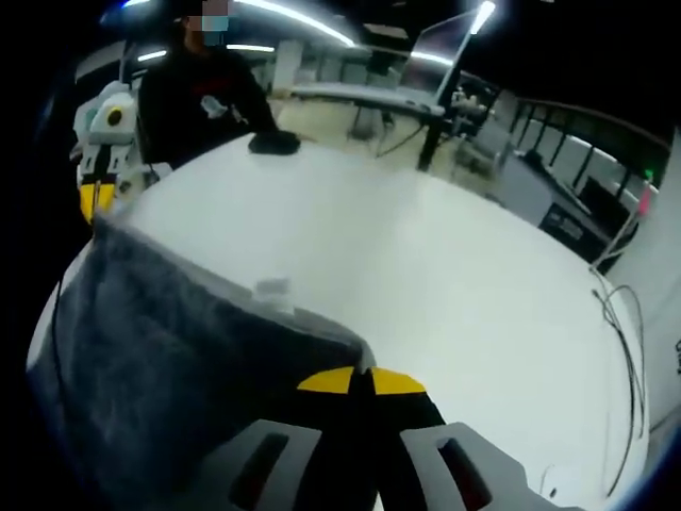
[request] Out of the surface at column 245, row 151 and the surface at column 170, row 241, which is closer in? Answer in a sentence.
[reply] Measured from the camera, the closer of the surface at column 245, row 151 and the surface at column 170, row 241 is the surface at column 170, row 241.
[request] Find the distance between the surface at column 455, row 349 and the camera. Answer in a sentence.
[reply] The surface at column 455, row 349 is at a depth of 0.159 m.
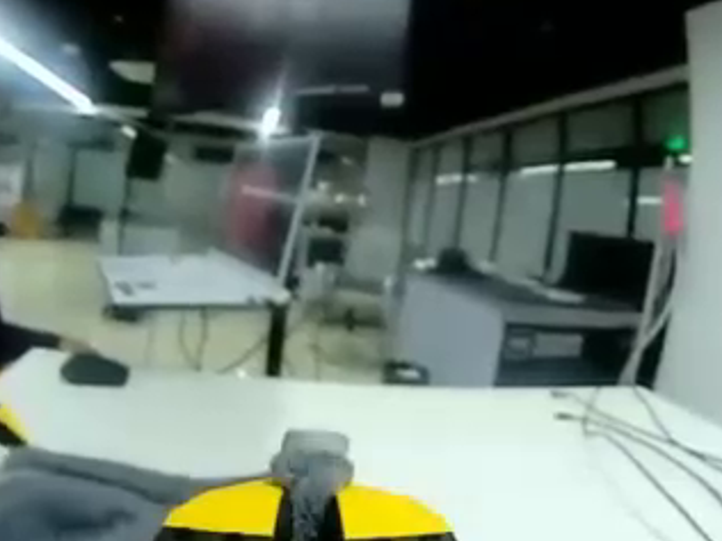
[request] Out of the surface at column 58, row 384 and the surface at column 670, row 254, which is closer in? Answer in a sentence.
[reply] Measured from the camera, the closer of the surface at column 58, row 384 and the surface at column 670, row 254 is the surface at column 58, row 384.
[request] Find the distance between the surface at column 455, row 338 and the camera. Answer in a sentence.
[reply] The surface at column 455, row 338 is at a depth of 2.541 m.
